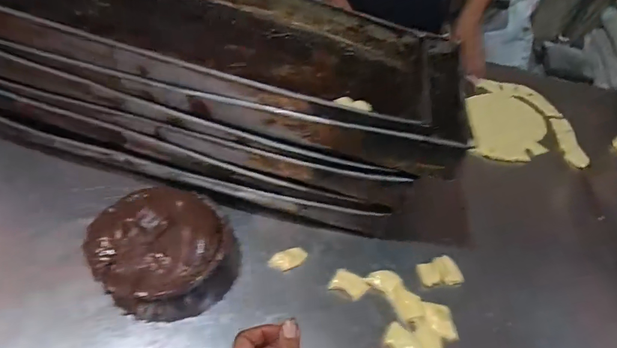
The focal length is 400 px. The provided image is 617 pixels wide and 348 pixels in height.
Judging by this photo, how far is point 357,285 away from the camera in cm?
58.1

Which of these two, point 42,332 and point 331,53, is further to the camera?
point 331,53

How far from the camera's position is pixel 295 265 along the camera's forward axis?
59.7 cm

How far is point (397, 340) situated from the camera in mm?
531

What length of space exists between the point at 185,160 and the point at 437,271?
0.43 meters

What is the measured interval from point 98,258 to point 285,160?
27.2cm

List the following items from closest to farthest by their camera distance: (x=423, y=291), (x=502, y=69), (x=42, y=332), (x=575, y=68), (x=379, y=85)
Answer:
(x=42, y=332) → (x=423, y=291) → (x=379, y=85) → (x=502, y=69) → (x=575, y=68)

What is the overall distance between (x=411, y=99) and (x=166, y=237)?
1.531 ft

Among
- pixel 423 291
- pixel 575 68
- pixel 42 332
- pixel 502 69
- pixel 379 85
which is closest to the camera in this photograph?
pixel 42 332

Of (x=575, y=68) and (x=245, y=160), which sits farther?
(x=575, y=68)

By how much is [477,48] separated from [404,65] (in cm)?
38.9

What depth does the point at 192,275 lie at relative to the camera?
1.649 ft

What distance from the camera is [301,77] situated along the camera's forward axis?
0.69 meters

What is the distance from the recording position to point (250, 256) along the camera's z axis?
0.61 m

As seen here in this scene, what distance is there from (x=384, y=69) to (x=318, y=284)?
40.4 centimetres

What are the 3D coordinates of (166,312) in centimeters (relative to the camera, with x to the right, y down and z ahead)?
(-18.8, 18.3, 52.8)

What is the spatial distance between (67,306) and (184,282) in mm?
165

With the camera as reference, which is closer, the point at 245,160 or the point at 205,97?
the point at 205,97

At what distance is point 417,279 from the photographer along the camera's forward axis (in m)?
0.61

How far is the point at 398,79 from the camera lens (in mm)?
724

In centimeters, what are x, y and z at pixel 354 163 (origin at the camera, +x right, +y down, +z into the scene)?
(6.4, -1.5, 55.5)

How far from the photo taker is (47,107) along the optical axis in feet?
2.12

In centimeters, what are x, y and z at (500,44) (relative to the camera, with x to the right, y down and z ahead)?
(92.8, -62.4, 191.6)
